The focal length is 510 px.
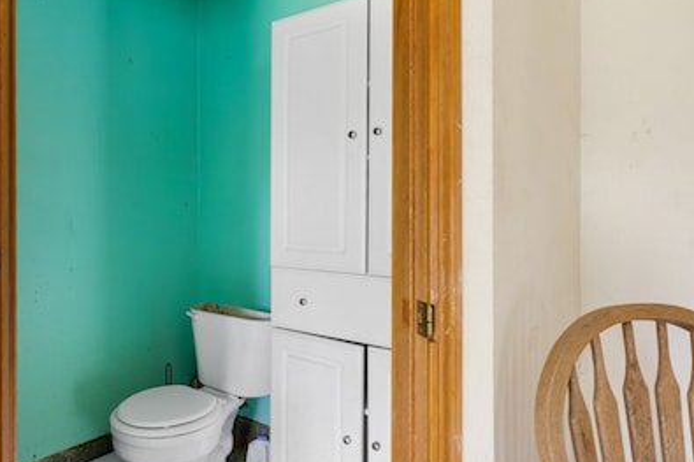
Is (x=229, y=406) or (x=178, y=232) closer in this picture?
(x=229, y=406)

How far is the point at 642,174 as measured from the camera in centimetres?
148

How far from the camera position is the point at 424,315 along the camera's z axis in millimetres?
907

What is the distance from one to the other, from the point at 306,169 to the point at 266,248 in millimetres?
619

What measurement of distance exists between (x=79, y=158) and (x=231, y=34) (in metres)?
0.95

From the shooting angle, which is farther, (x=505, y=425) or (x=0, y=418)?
(x=505, y=425)

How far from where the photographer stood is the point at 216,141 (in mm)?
2497

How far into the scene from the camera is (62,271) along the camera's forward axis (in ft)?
6.44

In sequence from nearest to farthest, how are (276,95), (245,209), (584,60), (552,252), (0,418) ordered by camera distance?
(0,418) < (552,252) < (584,60) < (276,95) < (245,209)

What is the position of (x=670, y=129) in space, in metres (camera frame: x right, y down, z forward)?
(0.82, -0.27, 1.45)

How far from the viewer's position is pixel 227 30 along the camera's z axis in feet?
7.96

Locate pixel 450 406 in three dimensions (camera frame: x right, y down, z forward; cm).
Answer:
(17, 29, 91)

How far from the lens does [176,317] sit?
2.47 metres

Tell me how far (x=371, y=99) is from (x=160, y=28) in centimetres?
126

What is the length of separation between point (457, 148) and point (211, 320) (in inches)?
62.1

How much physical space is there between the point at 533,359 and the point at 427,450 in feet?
1.27

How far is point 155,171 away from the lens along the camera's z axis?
2.35 meters

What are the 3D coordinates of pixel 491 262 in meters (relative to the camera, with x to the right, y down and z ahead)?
(0.23, 0.05, 0.89)

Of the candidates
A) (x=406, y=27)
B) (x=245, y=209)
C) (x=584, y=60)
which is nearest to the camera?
(x=406, y=27)

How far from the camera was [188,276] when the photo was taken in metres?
2.55

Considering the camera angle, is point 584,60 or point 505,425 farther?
point 584,60

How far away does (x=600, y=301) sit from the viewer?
1.55 meters

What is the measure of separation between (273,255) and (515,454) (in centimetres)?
110
